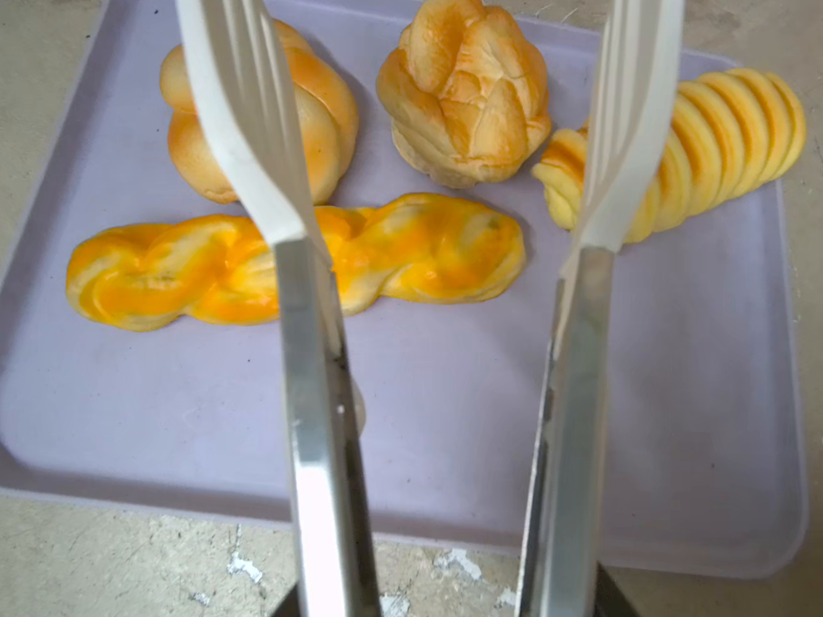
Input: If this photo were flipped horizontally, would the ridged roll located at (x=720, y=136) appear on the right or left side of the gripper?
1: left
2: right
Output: 1
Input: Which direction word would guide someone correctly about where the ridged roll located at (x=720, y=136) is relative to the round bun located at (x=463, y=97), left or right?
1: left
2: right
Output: 2
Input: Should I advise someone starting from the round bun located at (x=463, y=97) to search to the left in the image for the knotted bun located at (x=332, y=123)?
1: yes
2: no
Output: 1
